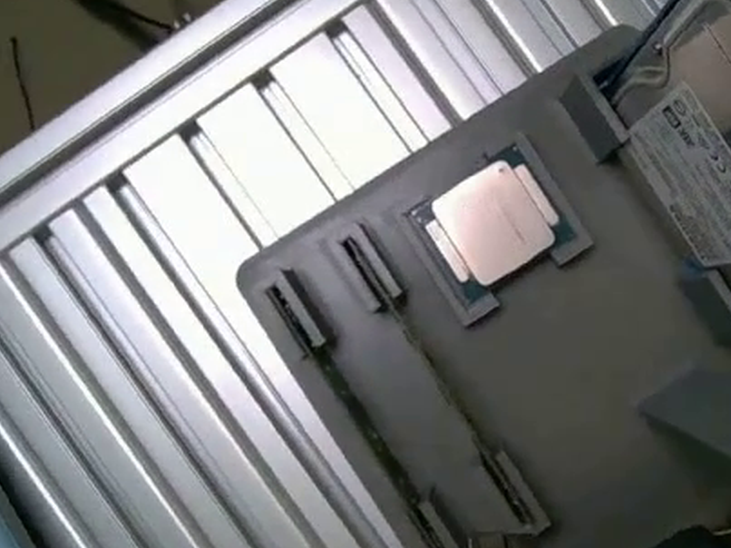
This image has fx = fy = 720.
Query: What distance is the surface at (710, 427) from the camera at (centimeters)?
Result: 21.8
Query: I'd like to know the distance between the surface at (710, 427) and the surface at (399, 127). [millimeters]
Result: 180
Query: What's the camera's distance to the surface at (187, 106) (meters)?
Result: 0.330
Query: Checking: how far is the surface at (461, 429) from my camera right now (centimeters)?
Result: 30.1
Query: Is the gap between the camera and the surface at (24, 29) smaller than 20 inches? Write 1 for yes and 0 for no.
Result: 0
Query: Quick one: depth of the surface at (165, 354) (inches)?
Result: 12.8
